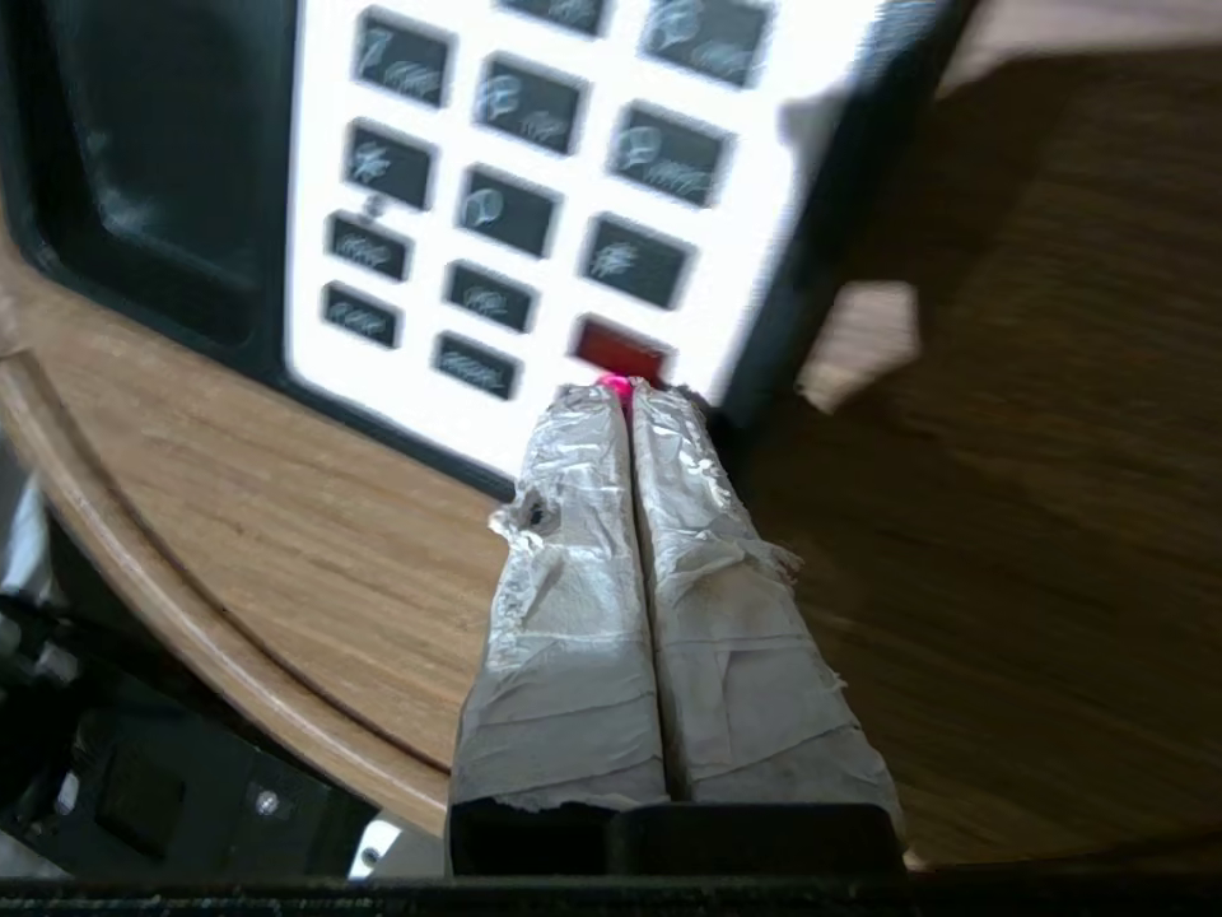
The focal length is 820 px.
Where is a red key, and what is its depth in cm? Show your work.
Position in the image: (619, 347)
Endpoints: (579, 334), (662, 375)
Size in pixels = √((662 − 579)² + (375 − 334)²) = 93 px
Actual size ≈ 1.3 cm
Distance = focal length × actual size / size in pixels = 820 × 1.3 / 93 = 11.5 cm
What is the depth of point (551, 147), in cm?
10.5
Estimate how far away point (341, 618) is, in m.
0.200
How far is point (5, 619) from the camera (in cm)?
46.9
